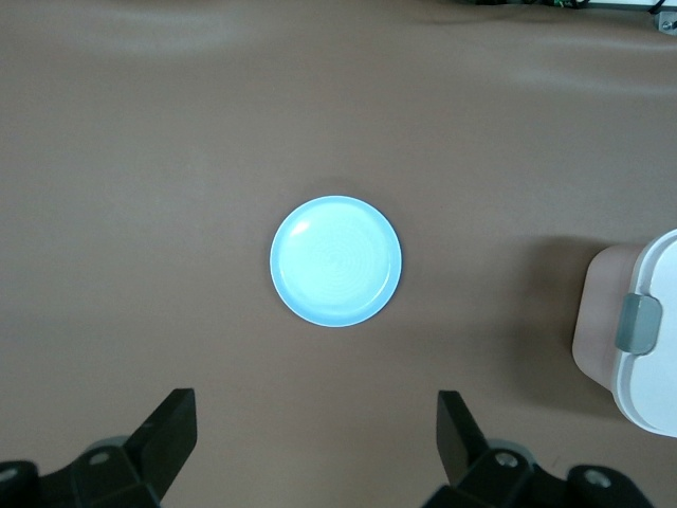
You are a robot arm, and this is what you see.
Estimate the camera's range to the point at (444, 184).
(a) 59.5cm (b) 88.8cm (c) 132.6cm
(a) 59.5cm
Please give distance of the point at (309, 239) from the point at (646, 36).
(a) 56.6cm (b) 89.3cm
(a) 56.6cm
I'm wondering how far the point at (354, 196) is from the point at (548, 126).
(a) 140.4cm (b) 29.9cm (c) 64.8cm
(b) 29.9cm
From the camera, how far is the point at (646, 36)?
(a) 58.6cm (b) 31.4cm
(a) 58.6cm
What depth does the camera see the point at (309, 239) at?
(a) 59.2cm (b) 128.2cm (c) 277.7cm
(a) 59.2cm
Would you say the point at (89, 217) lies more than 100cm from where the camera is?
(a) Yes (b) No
(b) No
